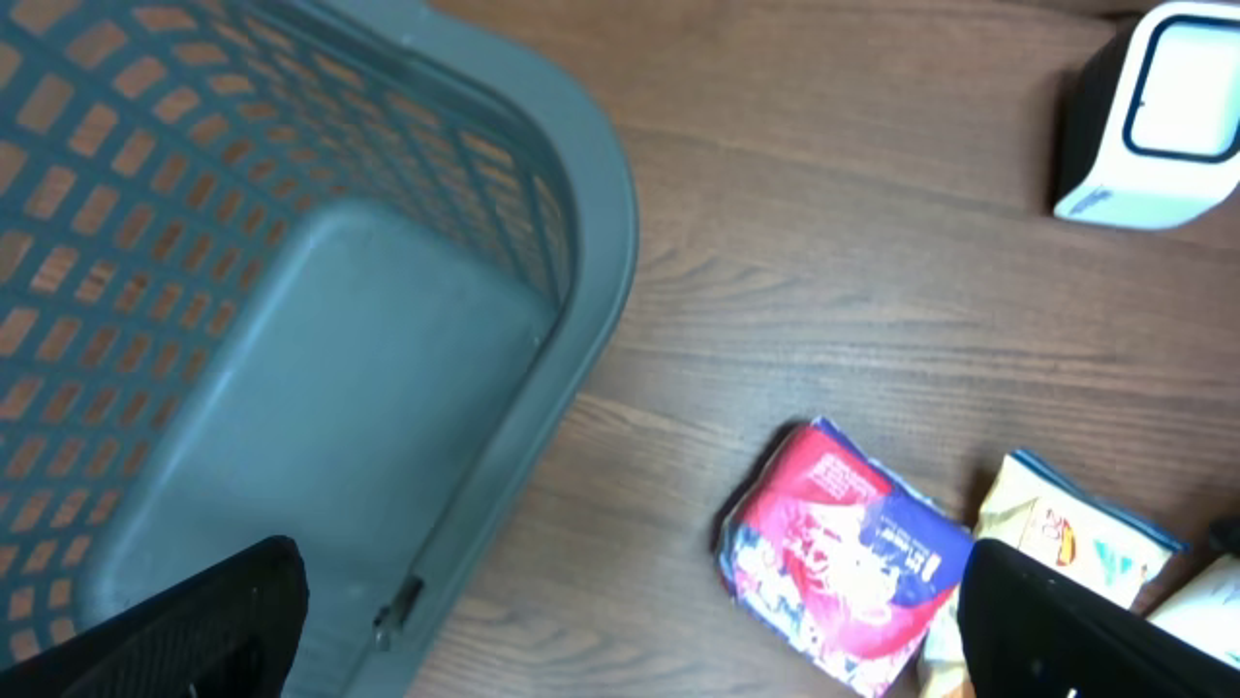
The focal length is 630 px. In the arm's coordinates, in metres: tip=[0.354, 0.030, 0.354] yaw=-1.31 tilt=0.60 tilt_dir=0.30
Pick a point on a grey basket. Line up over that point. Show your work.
Grey basket: pixel (320, 210)
Spot straight below the gripper: (632, 467)
Error right in the picture ≈ -0.228 m
Error up in the picture ≈ 0.182 m
Picture right, in the arm's axes = (cos(yaw), sin(yaw)) = (cos(-1.31), sin(-1.31)) = (0.258, -0.966)
Picture up, in the arm's axes = (-sin(yaw), cos(yaw)) = (0.966, 0.258)
Move = error right × picture right + error up × picture up = -0.228 × (0.258, -0.966) + 0.182 × (0.966, 0.258) = (0.117, 0.267) m
Goal = tip + move = (0.354, 0.030) + (0.117, 0.267) = (0.471, 0.297) m
Distance to move = √(0.117² + 0.267²) = 0.292 m
Lined up to begin with (within 0.02 m)? 0.292 ≥ 0.02, so no
